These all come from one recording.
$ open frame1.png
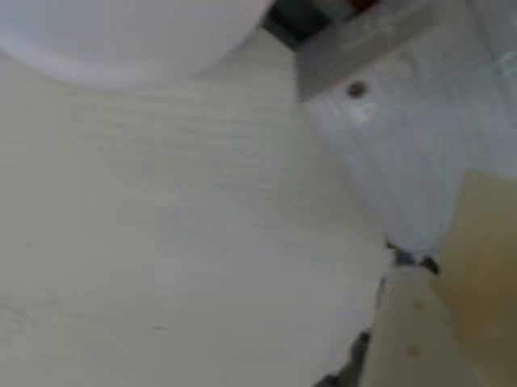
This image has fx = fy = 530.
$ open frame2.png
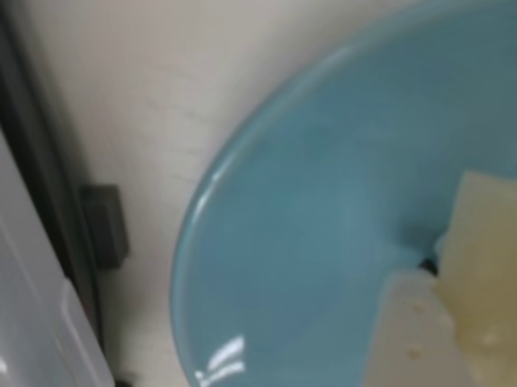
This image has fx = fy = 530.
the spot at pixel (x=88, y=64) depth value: 16.6 centimeters
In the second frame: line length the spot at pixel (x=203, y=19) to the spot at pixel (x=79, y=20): 3.9 centimeters
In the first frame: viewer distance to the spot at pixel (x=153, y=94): 24.4 centimeters
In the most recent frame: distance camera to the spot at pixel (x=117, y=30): 16.2 centimeters
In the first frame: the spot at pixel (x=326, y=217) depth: 27.7 centimeters
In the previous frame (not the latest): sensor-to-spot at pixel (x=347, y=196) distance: 27.2 centimeters
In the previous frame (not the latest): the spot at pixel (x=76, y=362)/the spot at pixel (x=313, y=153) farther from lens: the spot at pixel (x=76, y=362)
